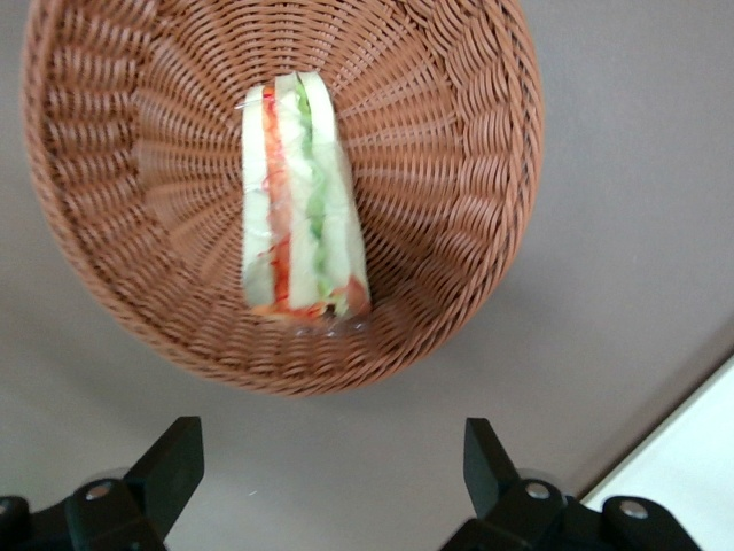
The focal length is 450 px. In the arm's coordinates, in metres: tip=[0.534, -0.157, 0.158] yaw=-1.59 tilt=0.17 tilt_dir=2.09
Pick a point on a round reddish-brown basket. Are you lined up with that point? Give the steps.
Round reddish-brown basket: pixel (135, 85)
Going straight down, the gripper lands at: (380, 309)
Offset right in the image ≈ -0.161 m
Offset up in the image ≈ 0.144 m
Image right, in the arm's axes = (cos(yaw), sin(yaw)) = (cos(-1.59), sin(-1.59)) = (-0.019, -1.000)
Image up, in the arm's axes = (-sin(yaw), cos(yaw)) = (1.000, -0.019)
Move = offset right · image right + offset up · image up = -0.161 · (-0.019, -1.000) + 0.144 · (1.000, -0.019) = (0.147, 0.158) m
Target = tip + move = (0.534, -0.157) + (0.147, 0.158) = (0.681, 0.001) m
Distance to move = √(0.147² + 0.158²) = 0.216 m
Lined up (within 0.02 m)? 0.216 ≥ 0.02, so no
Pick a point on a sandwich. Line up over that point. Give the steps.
Sandwich: pixel (304, 272)
Going straight down, the gripper lands at: (380, 309)
Offset right in the image ≈ -0.021 m
Offset up in the image ≈ 0.048 m
Image right, in the arm's axes = (cos(yaw), sin(yaw)) = (cos(-1.59), sin(-1.59)) = (-0.019, -1.000)
Image up, in the arm's axes = (-sin(yaw), cos(yaw)) = (1.000, -0.019)
Move = offset right · image right + offset up · image up = -0.021 · (-0.019, -1.000) + 0.048 · (1.000, -0.019) = (0.048, 0.020) m
Target = tip + move = (0.534, -0.157) + (0.048, 0.020) = (0.582, -0.137) m
Distance to move = √(0.048² + 0.020²) = 0.052 m
Lined up already (within 0.02 m)? 0.052 ≥ 0.02, so no
